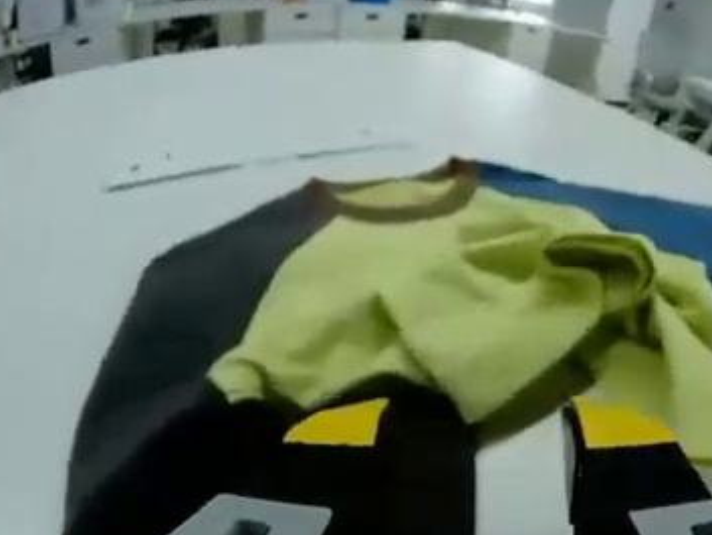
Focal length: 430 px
How far is the spot at pixel <602, 386> from me, looking through this camera?
Approximately 6.8 in.
Nearer to camera: the spot at pixel <658, 495>, or the spot at pixel <440, 120>?
Pretty sure it's the spot at pixel <658, 495>.
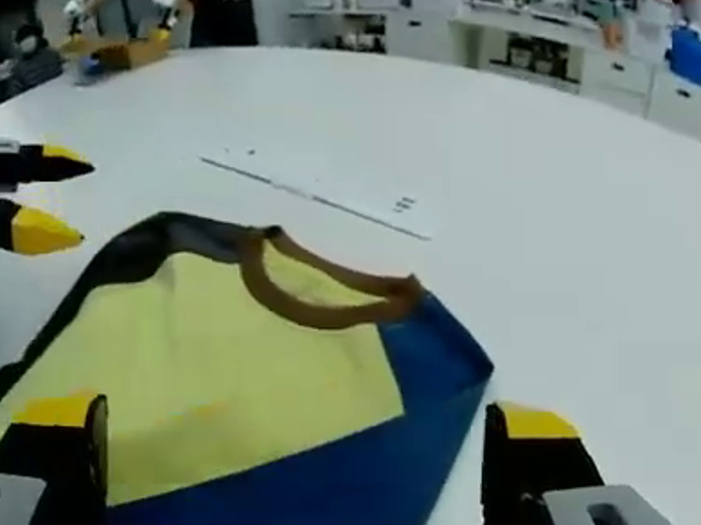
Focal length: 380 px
How far is the spot at pixel <394, 319> from me, looking through this camera?
Approximately 9.4 in.
Nearer to camera: the spot at pixel <407, 403>, or the spot at pixel <590, 263>?
Pretty sure it's the spot at pixel <407, 403>.
